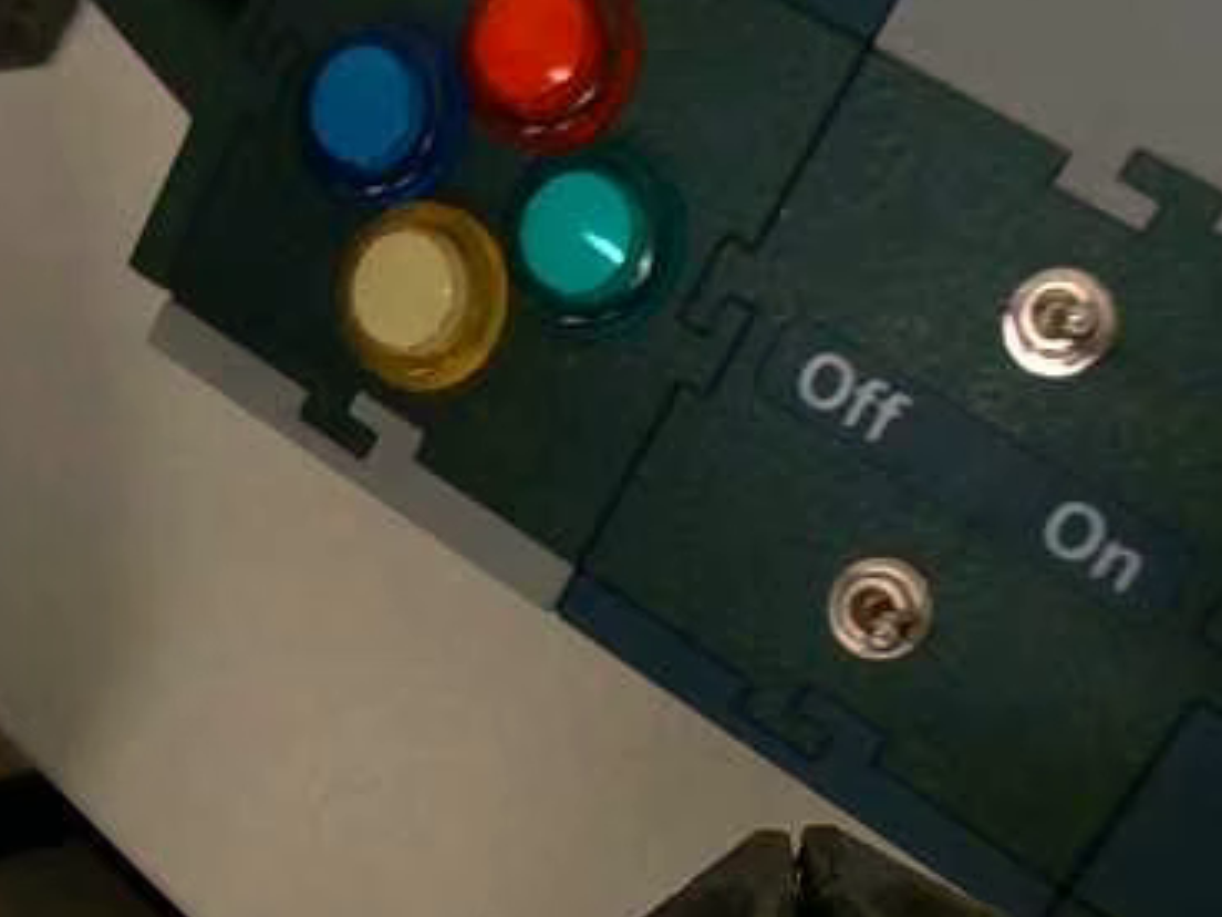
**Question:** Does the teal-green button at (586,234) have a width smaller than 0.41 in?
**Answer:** No.

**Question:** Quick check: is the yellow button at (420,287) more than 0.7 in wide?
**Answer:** Yes.

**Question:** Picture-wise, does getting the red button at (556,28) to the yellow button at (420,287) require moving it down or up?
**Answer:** Down.

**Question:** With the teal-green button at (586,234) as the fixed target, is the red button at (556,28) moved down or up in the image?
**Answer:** Down.

